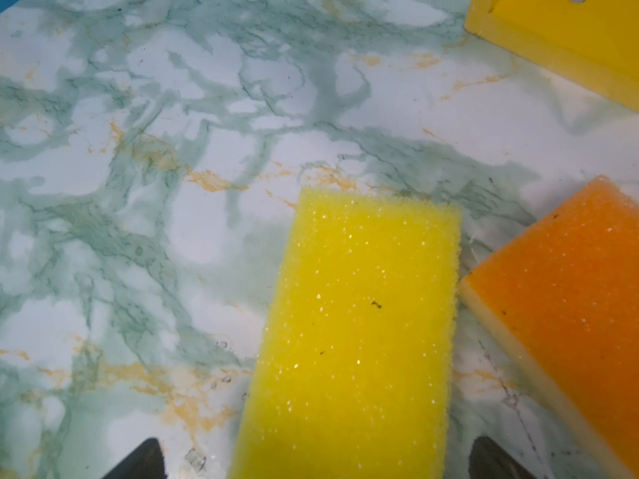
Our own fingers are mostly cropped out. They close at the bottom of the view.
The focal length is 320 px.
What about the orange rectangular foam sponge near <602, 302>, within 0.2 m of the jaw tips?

Yes.

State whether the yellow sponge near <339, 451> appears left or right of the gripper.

The answer is right.

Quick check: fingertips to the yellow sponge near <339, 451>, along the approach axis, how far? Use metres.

Roughly 0.010 m.

